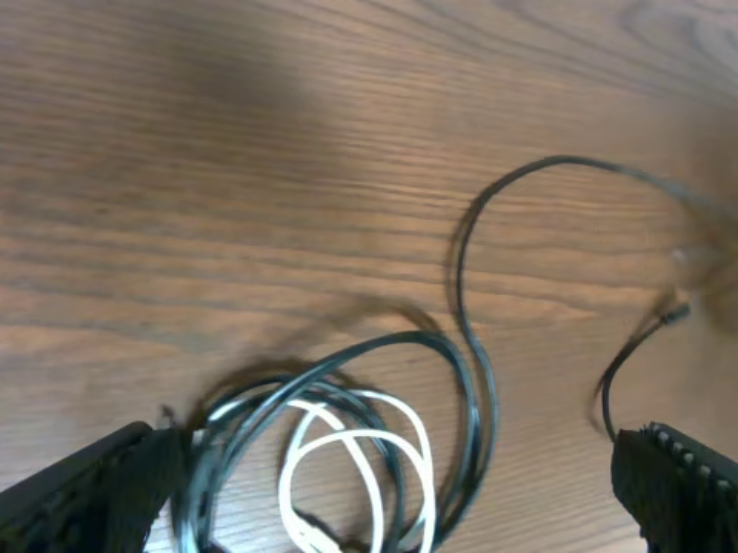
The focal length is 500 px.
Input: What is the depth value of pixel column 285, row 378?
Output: Approximately 264 millimeters
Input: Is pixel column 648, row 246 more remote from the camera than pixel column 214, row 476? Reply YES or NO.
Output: YES
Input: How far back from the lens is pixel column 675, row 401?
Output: Approximately 389 millimeters
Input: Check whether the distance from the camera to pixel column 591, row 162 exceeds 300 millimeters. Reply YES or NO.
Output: YES
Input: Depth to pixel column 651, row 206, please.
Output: Approximately 411 millimeters
